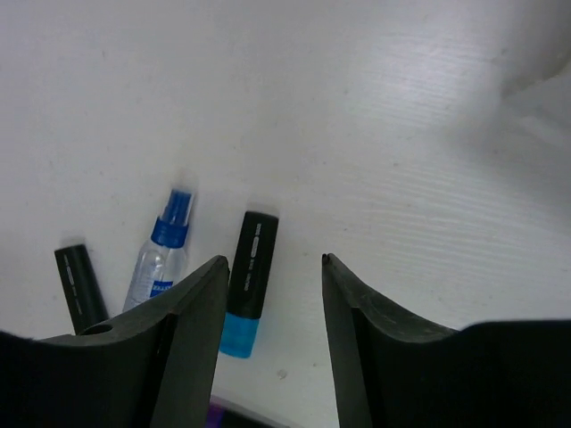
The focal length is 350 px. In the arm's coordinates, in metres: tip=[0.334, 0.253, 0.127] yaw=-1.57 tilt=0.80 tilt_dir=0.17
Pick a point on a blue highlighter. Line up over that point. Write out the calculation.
Blue highlighter: at (254, 251)
Spot straight below the gripper: (305, 232)
Offset right in the picture: about -0.032 m
Offset up in the picture: about -0.012 m
Picture right, in the arm's axes = (cos(yaw), sin(yaw)) = (cos(-1.57), sin(-1.57)) = (0.001, -1.000)
Picture up, in the arm's axes = (-sin(yaw), cos(yaw)) = (1.000, 0.001)
Move = offset right * picture right + offset up * picture up = -0.032 * (0.001, -1.000) + (-0.012) * (1.000, 0.001) = (-0.012, 0.032) m
New position = tip + move = (0.334, 0.253) + (-0.012, 0.032) = (0.322, 0.285) m
Distance to move = sqrt((-0.012)^2 + 0.032^2) = 0.034 m
Already lined up (within 0.02 m)? 0.034 >= 0.02, so no
